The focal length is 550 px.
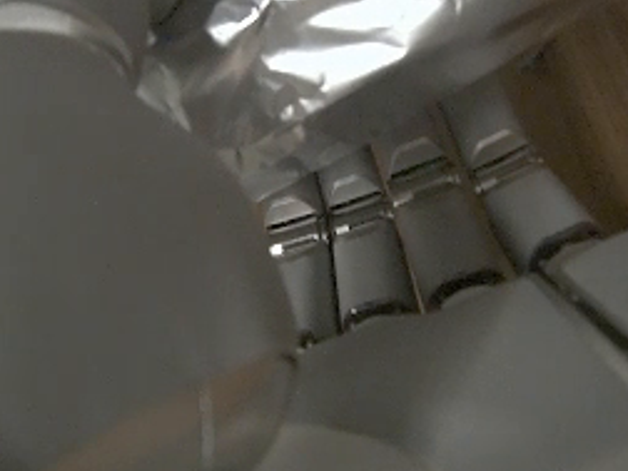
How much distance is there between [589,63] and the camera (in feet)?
0.58

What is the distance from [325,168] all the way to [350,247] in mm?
18

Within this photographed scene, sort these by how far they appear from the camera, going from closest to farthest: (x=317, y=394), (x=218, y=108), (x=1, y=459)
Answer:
(x=1, y=459) → (x=317, y=394) → (x=218, y=108)

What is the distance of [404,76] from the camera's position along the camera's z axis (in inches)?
3.81

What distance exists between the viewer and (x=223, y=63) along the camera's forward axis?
104 millimetres

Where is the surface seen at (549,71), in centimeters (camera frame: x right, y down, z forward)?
(8.2, -5.3, 19.0)

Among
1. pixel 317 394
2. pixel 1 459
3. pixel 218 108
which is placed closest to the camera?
pixel 1 459

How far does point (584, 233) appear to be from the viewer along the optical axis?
0.282 feet

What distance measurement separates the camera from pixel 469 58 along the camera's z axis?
0.313ft

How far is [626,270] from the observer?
69 millimetres

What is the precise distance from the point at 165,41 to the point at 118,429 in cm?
8.0

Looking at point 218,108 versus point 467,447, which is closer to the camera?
point 467,447

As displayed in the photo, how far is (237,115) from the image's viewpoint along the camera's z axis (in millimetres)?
106

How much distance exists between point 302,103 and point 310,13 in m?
0.01

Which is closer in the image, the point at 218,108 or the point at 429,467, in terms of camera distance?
the point at 429,467

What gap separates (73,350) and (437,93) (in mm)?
76

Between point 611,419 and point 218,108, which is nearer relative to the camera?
point 611,419

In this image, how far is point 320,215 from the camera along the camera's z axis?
4.38 inches

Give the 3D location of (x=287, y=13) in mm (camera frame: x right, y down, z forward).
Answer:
(-5, -38, 99)

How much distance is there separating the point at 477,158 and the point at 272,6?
0.05m

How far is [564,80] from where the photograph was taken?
185mm

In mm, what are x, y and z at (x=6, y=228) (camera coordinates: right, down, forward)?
(-28, -1, 50)

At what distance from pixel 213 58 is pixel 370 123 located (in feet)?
0.11
